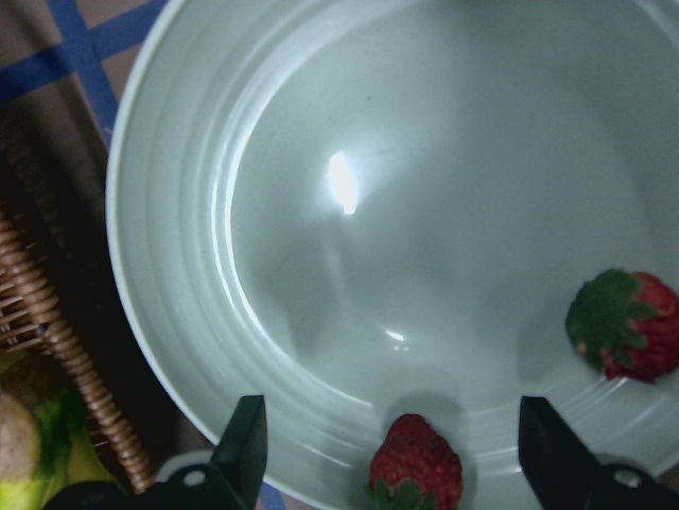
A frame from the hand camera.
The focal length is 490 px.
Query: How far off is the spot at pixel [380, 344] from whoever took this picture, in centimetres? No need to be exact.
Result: Its depth is about 17 centimetres.
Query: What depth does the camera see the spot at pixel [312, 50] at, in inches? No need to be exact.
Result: 6 inches from the camera.
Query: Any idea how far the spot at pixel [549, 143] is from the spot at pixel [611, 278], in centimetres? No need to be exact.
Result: That's roughly 5 centimetres.
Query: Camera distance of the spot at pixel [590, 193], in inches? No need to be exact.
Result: Roughly 6 inches from the viewpoint.
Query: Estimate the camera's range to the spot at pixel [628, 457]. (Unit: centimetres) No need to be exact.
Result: It's 16 centimetres away.
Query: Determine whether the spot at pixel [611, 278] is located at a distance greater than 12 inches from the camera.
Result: No.
